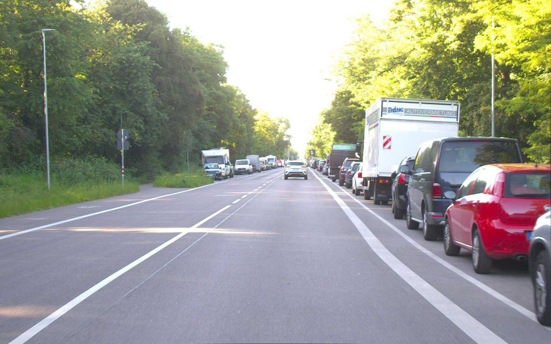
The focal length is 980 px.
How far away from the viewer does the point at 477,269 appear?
552 inches

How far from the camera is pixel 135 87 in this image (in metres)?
74.5

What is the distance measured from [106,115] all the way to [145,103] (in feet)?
24.1

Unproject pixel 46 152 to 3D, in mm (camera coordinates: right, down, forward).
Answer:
(-13833, -999, 59844)

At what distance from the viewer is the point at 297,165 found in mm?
76177

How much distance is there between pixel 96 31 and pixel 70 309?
5065 cm

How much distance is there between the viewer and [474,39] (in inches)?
1809

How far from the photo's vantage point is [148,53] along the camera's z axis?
7393 cm

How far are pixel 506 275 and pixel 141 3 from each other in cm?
6903

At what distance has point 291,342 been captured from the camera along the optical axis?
329 inches

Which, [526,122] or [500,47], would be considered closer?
[500,47]

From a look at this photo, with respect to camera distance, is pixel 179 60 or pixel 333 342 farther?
pixel 179 60

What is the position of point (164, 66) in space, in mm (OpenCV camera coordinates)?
(-8772, -8138, 79185)

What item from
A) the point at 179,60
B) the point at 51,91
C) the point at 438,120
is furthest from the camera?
the point at 179,60

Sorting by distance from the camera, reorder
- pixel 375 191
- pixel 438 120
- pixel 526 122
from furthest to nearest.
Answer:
pixel 526 122, pixel 375 191, pixel 438 120

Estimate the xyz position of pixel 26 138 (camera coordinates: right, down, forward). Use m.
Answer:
(-14.35, -1.71, 57.04)

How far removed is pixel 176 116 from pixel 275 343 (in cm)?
6748

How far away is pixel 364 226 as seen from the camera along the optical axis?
74.8 feet

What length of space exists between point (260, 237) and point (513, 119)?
2712 centimetres

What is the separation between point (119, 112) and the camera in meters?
71.6

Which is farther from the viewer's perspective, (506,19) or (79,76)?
(79,76)

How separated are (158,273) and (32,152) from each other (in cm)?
4626

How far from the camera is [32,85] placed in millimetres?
62678
